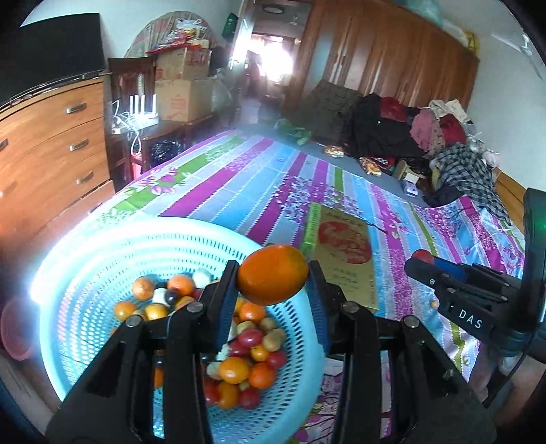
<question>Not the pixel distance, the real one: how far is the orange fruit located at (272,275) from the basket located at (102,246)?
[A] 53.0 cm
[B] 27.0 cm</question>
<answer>B</answer>
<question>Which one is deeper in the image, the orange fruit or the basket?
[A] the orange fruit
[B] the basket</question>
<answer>B</answer>
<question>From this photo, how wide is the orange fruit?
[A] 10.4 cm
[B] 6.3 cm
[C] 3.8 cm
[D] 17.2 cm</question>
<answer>C</answer>
